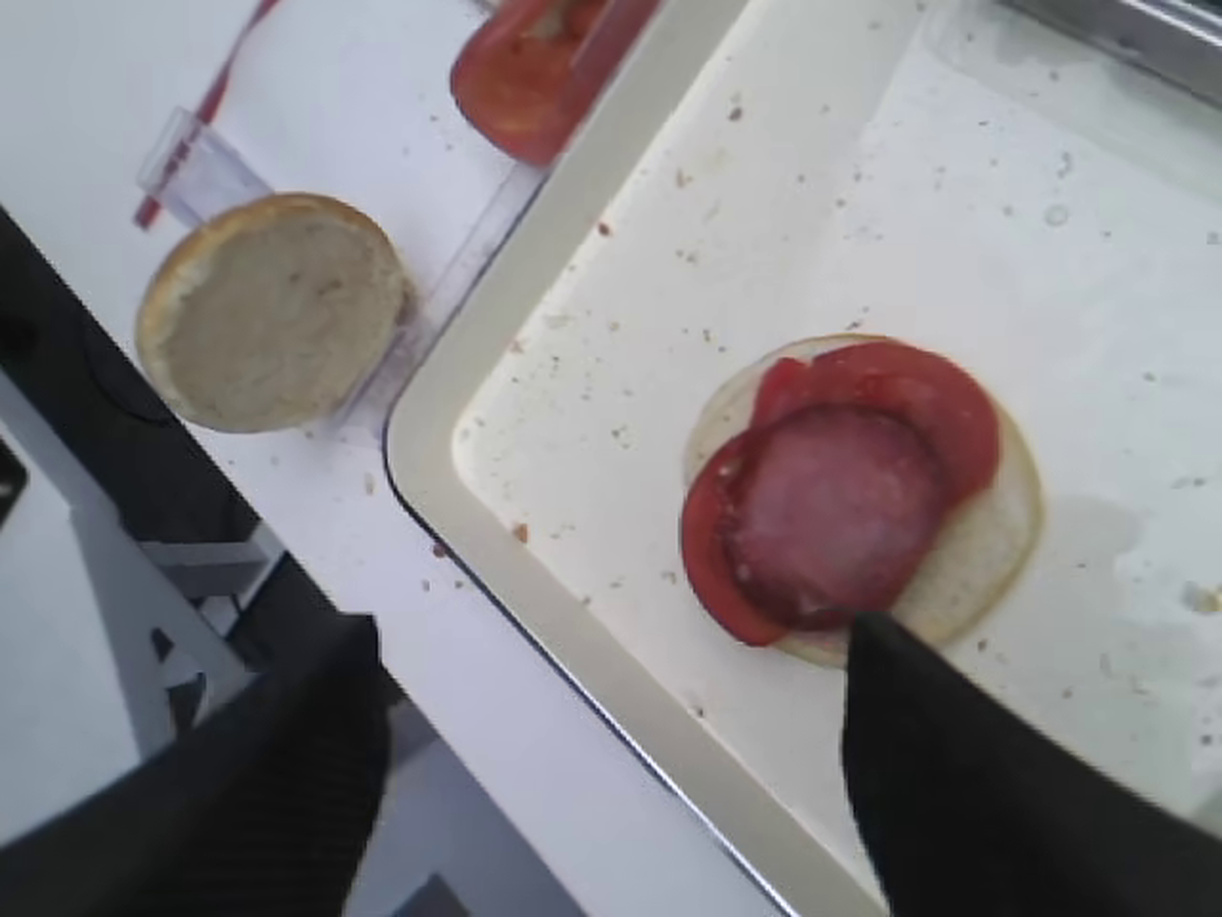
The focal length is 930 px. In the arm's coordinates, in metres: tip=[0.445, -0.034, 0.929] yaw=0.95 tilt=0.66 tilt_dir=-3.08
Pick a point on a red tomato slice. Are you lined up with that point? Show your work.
Red tomato slice: at (902, 381)
Going straight down, the gripper lands at: (833, 618)
Offset right in the image ≈ 0.017 m
Offset up in the image ≈ 0.059 m
Image right, in the arm's axes = (cos(yaw), sin(yaw)) = (cos(0.95), sin(0.95)) = (0.582, 0.813)
Image up, in the arm's axes = (-sin(yaw), cos(yaw)) = (-0.813, 0.582)
Move = offset right * image right + offset up * image up = 0.017 * (0.582, 0.813) + 0.059 * (-0.813, 0.582) = (-0.038, 0.048) m
Target = tip + move = (0.445, -0.034) + (-0.038, 0.048) = (0.407, 0.014) m
Distance to move = sqrt((-0.038)^2 + 0.048^2) = 0.061 m
Lined up (within 0.02 m)? 0.061 >= 0.02, so no
